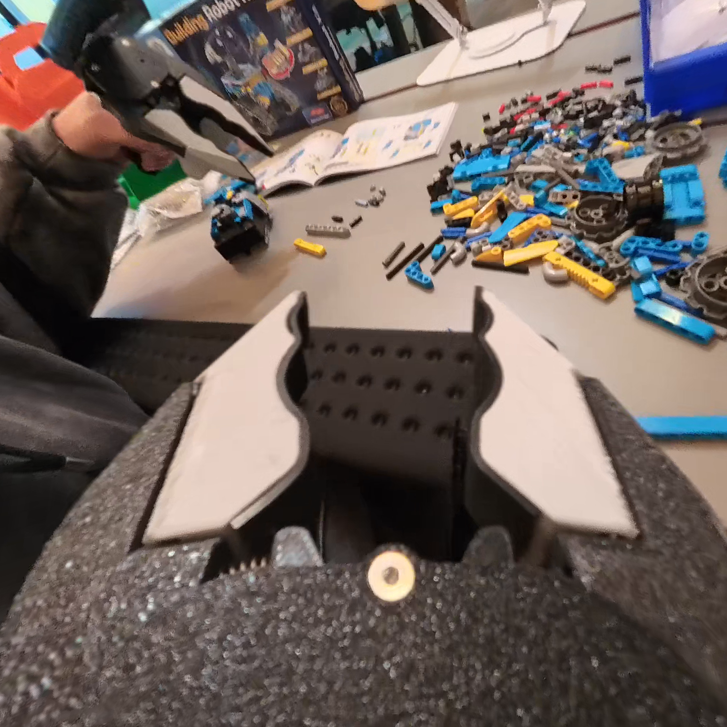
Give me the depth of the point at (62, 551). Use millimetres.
It's roughly 66 millimetres from the lens.
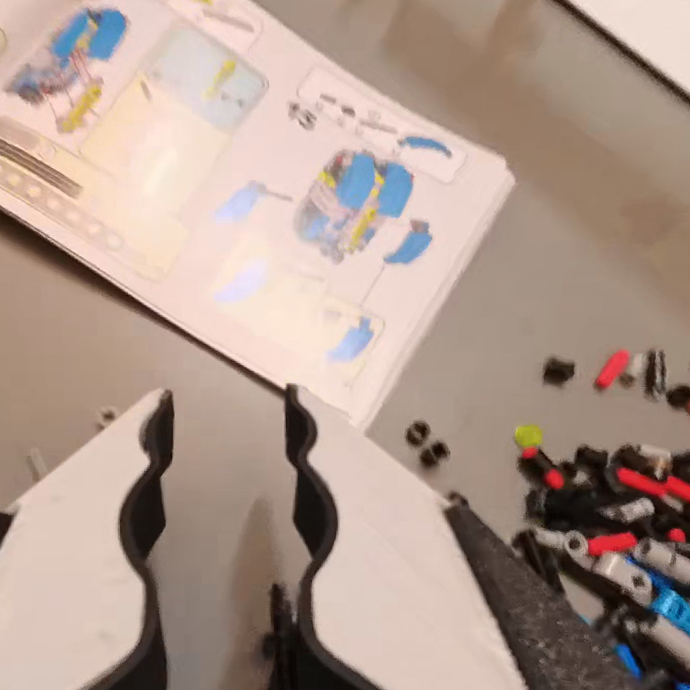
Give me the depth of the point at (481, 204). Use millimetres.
It's roughly 247 millimetres from the lens.
